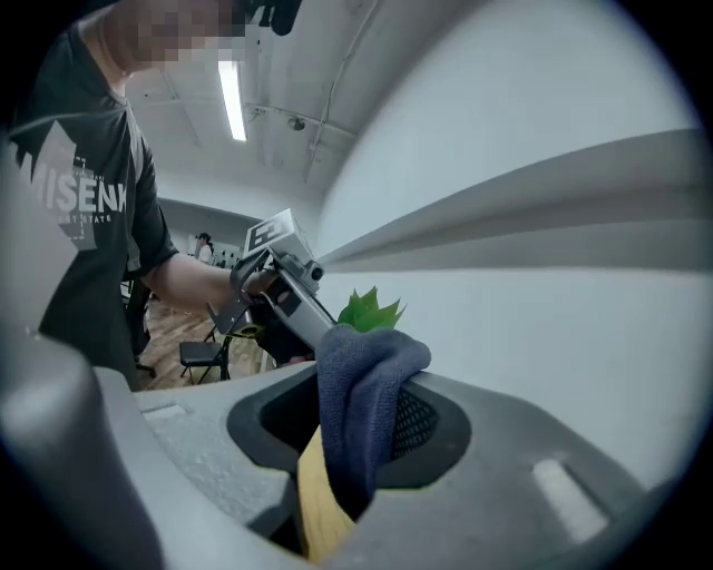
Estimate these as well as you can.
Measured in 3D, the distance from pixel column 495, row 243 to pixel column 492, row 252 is three centimetres.
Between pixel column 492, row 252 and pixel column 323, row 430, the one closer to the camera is pixel column 323, row 430.
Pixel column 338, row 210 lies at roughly one hundred sixty-two centimetres from the camera.
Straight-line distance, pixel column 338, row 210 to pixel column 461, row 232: one hundred thirty-five centimetres.
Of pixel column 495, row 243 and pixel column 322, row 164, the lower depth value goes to pixel column 495, row 243.
